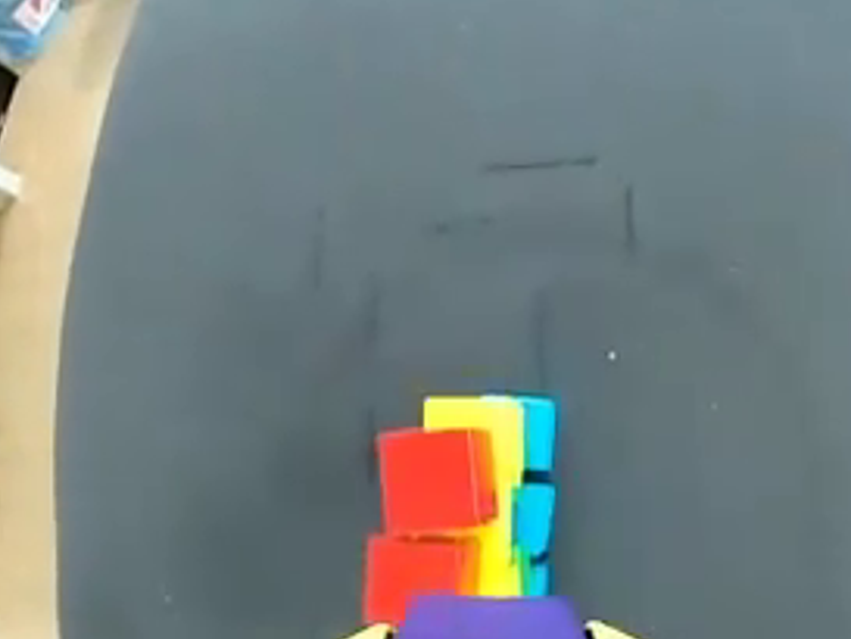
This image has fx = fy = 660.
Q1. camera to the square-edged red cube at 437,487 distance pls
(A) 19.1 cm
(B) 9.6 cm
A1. A

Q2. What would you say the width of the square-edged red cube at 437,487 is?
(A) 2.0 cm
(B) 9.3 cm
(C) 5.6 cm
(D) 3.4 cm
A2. D

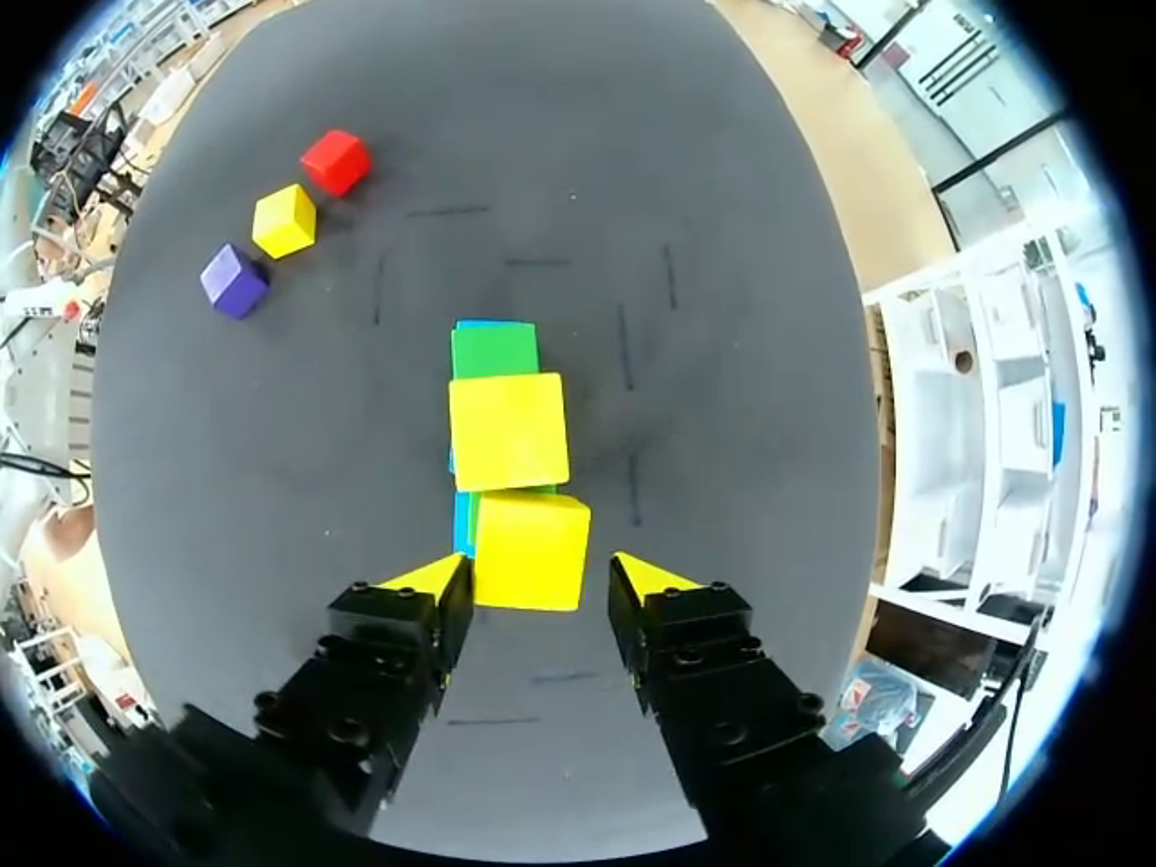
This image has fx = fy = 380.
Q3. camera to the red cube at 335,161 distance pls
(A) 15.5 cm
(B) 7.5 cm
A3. A

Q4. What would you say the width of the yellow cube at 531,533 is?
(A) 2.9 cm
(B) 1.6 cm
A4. A

